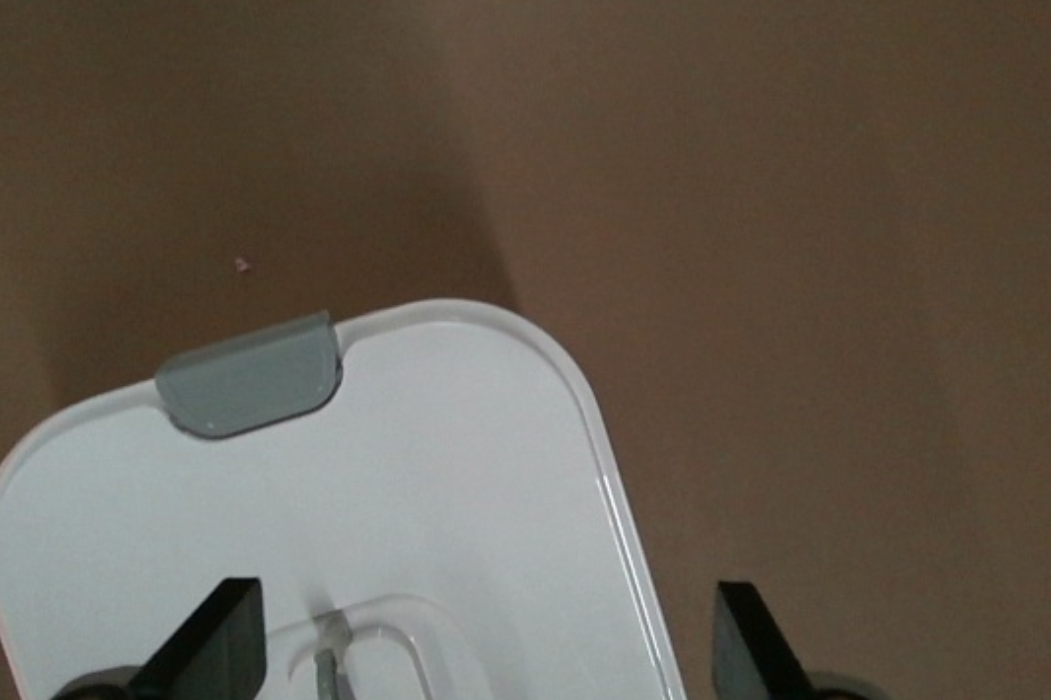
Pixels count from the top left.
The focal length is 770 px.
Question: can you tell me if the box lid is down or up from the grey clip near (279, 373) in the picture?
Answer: down

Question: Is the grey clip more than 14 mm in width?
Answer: yep

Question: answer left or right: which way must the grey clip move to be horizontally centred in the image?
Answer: right

